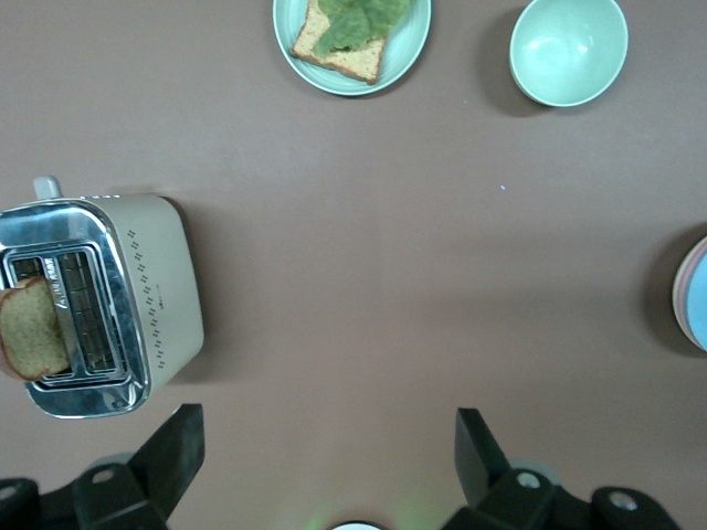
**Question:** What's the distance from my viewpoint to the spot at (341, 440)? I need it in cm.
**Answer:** 67.8cm

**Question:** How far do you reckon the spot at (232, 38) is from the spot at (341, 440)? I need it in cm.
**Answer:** 60.9cm

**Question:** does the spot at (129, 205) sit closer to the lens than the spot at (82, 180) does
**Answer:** yes

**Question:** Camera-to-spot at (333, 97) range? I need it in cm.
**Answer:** 58.0cm

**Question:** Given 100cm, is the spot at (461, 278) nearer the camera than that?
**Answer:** yes

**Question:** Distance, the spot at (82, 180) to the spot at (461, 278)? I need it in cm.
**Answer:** 57.0cm

